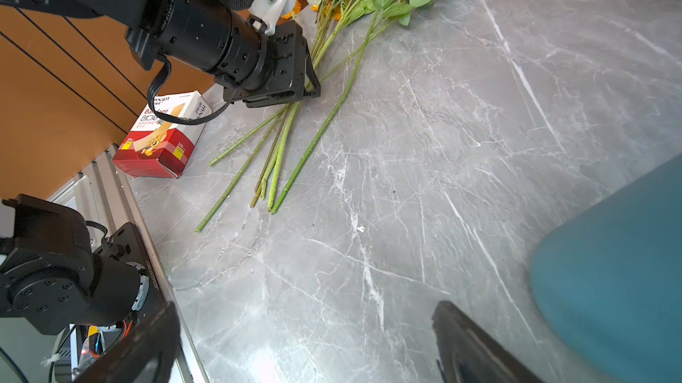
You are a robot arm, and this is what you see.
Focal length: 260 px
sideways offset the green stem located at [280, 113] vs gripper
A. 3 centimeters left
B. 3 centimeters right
A. 3 centimeters left

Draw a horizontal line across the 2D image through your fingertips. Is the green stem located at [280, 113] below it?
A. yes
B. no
B. no

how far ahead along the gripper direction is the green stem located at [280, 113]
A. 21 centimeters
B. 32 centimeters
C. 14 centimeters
B. 32 centimeters

